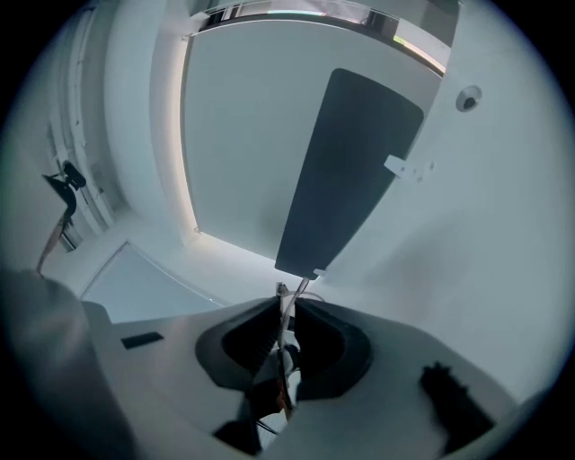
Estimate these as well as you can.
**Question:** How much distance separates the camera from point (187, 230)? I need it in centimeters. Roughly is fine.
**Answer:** 96 centimeters

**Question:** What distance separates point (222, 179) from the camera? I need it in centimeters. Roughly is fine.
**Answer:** 66 centimeters

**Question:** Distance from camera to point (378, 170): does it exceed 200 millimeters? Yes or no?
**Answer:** yes

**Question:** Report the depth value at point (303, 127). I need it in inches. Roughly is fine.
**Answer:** 17 inches

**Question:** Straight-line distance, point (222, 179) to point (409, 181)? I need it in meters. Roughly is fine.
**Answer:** 0.78 meters

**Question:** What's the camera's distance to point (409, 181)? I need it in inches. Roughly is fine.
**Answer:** 10 inches

